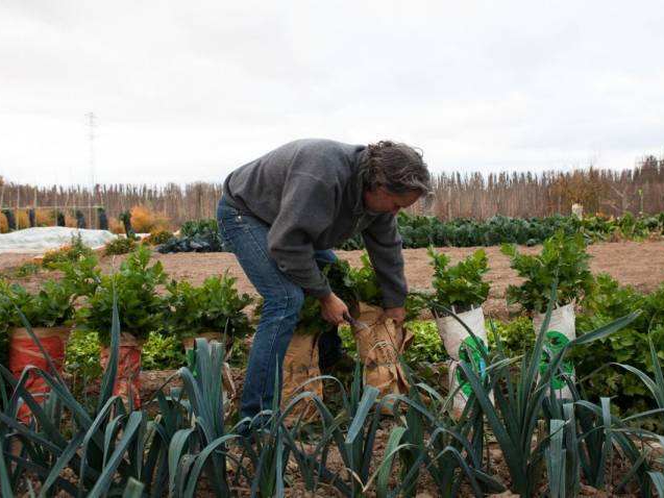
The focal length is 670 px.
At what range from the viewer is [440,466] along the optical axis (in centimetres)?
180

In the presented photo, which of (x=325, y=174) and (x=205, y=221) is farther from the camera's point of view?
(x=205, y=221)

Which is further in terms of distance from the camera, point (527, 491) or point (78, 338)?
point (78, 338)

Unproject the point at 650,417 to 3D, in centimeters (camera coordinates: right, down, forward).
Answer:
(136, 72, 283)

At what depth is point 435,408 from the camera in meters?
1.91

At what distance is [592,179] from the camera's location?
19.7 meters

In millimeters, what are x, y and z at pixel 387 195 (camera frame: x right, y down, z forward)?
(219, -213, 2640)

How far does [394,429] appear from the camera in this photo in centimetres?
165

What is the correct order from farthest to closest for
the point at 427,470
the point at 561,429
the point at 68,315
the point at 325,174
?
the point at 68,315 > the point at 325,174 > the point at 427,470 > the point at 561,429

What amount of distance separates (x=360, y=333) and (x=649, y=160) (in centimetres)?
2109

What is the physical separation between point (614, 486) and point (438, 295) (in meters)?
1.32

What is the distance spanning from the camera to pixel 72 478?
6.73 ft

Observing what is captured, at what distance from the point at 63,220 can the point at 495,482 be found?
22.4 m

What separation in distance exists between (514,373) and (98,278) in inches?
83.6

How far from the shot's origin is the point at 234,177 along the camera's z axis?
3092 mm

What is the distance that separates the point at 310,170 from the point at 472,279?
101 cm

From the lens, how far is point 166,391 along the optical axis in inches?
139

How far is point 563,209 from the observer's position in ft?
64.9

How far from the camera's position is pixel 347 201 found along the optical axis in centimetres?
279

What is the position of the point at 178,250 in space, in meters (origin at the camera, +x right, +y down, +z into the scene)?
(-2.96, 0.03, 12.90)

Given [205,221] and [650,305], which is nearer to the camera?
[650,305]

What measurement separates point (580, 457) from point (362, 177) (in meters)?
1.32

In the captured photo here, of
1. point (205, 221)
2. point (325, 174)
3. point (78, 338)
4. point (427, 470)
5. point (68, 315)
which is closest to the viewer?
point (427, 470)
